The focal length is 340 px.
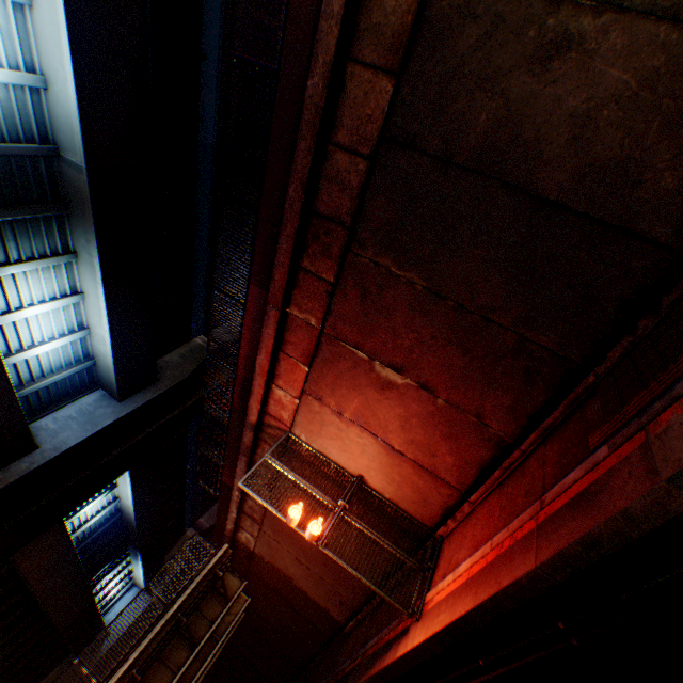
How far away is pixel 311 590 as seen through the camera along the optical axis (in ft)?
45.2

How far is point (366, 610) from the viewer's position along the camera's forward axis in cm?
1202

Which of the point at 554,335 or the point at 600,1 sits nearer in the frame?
the point at 600,1

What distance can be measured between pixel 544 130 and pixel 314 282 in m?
4.63

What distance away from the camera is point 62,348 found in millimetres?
14078

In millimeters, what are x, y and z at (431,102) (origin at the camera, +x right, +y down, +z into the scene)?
(1346, -3560, 5098)

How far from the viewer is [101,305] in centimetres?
1327

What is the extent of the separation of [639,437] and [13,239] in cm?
1619

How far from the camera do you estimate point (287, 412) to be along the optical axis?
9703mm

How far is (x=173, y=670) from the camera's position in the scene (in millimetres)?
13234

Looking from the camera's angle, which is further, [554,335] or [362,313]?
[362,313]

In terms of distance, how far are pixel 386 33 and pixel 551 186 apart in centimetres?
326

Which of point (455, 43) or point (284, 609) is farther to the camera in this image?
point (284, 609)

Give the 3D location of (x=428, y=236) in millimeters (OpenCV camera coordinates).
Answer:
(1507, -1822, 5918)

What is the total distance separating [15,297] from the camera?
1182 cm

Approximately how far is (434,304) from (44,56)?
12316 millimetres

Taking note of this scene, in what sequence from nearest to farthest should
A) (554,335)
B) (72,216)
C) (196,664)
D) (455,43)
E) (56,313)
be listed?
(455,43) → (554,335) → (72,216) → (56,313) → (196,664)

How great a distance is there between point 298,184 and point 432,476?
7098mm

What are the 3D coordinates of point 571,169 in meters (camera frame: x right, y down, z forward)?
(3.14, -2.35, 4.66)

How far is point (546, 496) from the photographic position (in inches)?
195

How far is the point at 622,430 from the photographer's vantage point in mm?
4148

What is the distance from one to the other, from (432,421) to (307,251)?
4.54 m

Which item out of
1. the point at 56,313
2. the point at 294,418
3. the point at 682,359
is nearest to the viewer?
the point at 682,359
